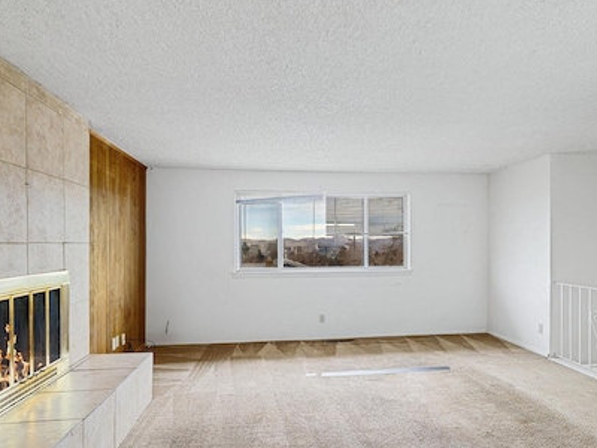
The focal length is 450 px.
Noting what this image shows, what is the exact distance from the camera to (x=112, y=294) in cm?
502

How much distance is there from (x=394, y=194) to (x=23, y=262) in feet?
16.0

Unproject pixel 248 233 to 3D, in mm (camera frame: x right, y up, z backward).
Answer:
(-694, -152, -6496)

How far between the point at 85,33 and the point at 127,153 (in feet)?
10.1

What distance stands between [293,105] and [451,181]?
12.7ft

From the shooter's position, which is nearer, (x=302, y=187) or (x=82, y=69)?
(x=82, y=69)

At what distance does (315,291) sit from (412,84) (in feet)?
12.9

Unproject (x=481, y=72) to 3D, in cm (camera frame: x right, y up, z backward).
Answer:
(113, 93, -278)

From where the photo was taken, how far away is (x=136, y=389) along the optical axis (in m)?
3.47

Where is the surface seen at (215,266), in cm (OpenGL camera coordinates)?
(-113, -60, -632)

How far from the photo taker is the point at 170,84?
3125 mm

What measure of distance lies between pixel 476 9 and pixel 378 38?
50 cm

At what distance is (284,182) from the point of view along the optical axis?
6.47 m

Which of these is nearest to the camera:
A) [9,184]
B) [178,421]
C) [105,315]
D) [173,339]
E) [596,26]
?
[596,26]

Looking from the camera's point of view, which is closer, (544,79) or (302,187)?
(544,79)

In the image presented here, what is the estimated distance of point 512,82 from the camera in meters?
2.94

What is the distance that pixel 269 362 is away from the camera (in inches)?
205

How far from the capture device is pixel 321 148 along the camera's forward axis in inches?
197

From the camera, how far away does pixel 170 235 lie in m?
6.30

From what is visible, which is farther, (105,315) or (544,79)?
(105,315)

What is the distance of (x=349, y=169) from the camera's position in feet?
20.6

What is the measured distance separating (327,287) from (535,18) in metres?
4.77

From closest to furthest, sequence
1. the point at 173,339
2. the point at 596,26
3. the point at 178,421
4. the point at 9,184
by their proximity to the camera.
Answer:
the point at 596,26 → the point at 9,184 → the point at 178,421 → the point at 173,339
